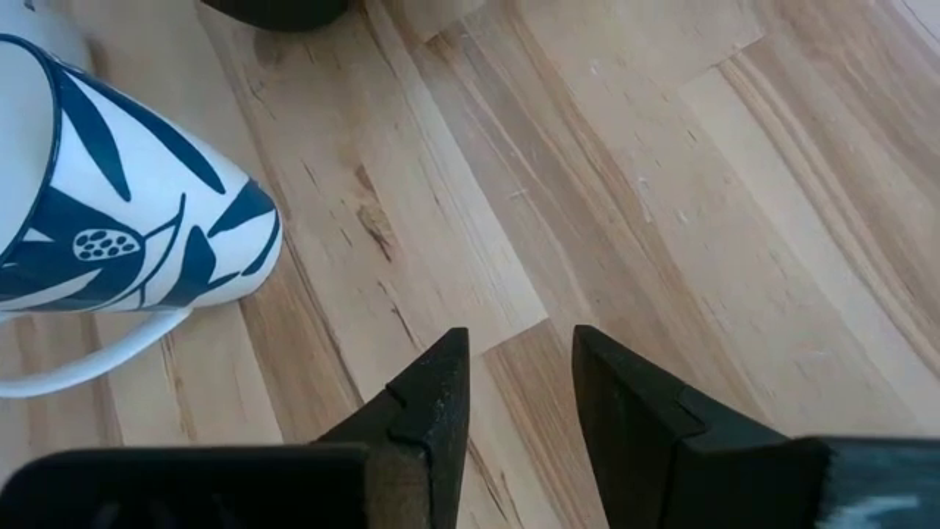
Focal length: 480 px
Is the gripper currently to the right of the grey-patterned mug seen at (141,222), so that it must move left? Reply YES or NO. -> YES.
In the wrist-mounted camera's frame, is an up or a down shift needed to point at the grey-patterned mug seen at (141,222)? -> up
How far ahead of your fingertips is the grey-patterned mug seen at (141,222), counting only the way the gripper faces (millimeters)? A rough figure will do. Number only. -> 53
